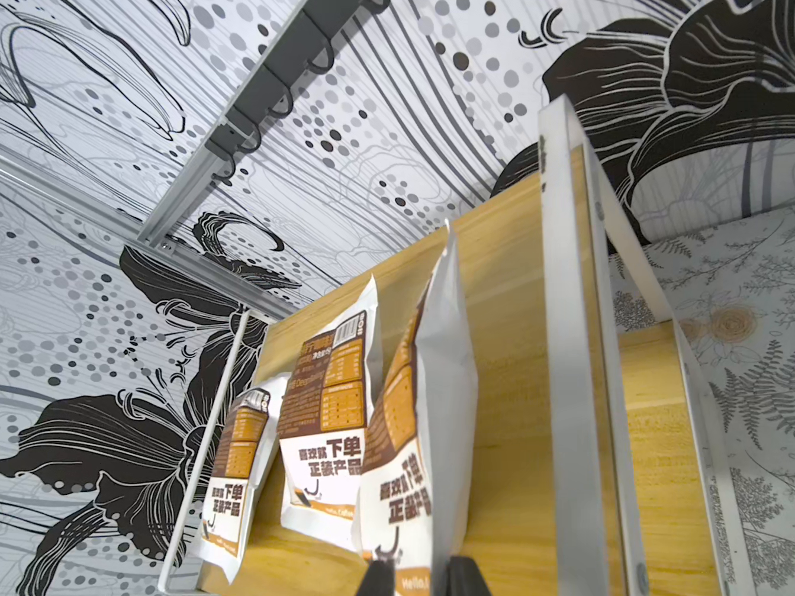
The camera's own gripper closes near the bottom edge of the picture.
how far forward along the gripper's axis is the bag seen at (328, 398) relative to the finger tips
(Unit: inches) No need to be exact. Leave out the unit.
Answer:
4
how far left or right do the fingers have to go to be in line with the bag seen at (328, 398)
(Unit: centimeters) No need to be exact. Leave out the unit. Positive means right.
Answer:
-5
